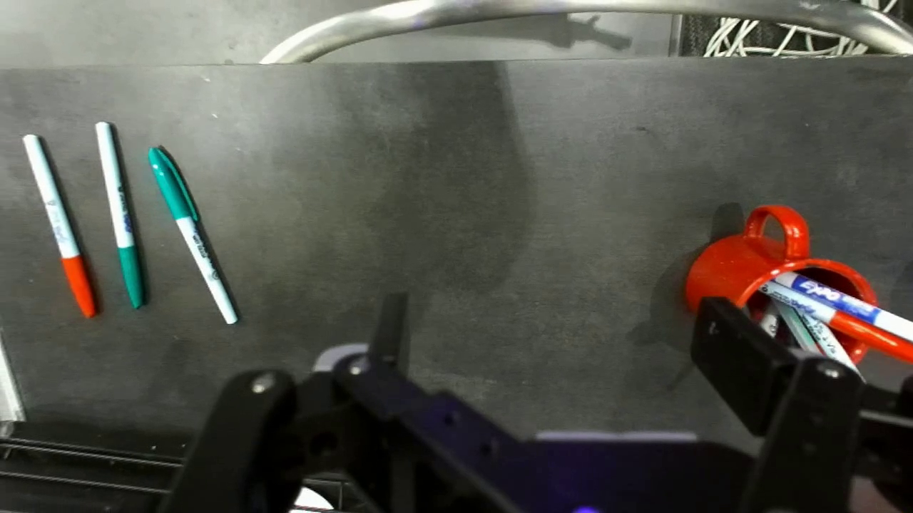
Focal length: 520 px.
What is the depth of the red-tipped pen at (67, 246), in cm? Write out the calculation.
Actual size ≈ 14.1 cm
Edge pixels: (32, 135), (90, 318)
Size in the image = √((90 − 32)² + (318 − 135)²) = 192 px
Depth = focal length × actual size ÷ size in the image = 520 × 14.1 ÷ 192 = 38.2 cm
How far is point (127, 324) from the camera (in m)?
0.42
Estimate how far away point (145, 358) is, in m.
0.42
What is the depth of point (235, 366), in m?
0.43
